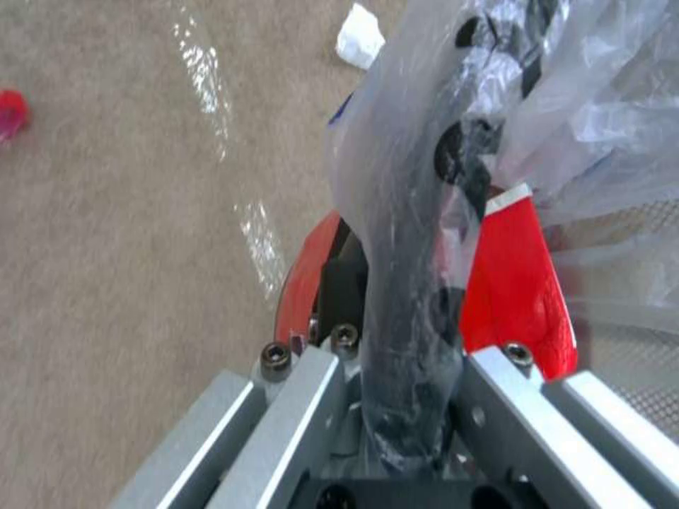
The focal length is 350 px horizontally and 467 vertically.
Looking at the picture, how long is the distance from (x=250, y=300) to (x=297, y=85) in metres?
0.259

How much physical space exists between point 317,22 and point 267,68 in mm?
116

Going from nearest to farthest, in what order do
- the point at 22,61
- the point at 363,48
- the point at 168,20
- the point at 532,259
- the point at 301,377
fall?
the point at 301,377 → the point at 532,259 → the point at 22,61 → the point at 168,20 → the point at 363,48

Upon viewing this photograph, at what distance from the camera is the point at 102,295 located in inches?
15.08

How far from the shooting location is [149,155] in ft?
1.419

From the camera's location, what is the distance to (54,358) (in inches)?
14.07

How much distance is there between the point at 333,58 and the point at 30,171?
1.369ft

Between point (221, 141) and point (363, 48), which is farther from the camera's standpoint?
point (363, 48)

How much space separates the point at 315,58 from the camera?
0.550 meters

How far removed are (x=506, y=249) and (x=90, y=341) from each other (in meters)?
0.411

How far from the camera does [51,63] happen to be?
41.5 centimetres

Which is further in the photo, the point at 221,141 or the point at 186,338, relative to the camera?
the point at 221,141

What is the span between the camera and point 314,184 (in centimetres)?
50.9

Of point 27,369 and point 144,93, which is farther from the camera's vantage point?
point 144,93

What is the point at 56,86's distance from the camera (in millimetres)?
412

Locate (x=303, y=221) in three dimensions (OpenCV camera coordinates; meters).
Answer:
(-0.049, -0.035, 0.494)

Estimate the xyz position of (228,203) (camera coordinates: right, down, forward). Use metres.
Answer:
(-0.144, -0.050, 0.456)

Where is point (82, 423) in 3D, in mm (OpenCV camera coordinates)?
(-265, 131, 355)

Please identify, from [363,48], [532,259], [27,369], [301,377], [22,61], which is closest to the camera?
[301,377]

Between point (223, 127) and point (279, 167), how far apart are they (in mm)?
85

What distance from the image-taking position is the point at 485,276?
181mm

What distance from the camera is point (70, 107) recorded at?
1.352ft

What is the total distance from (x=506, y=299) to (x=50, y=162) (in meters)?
0.478
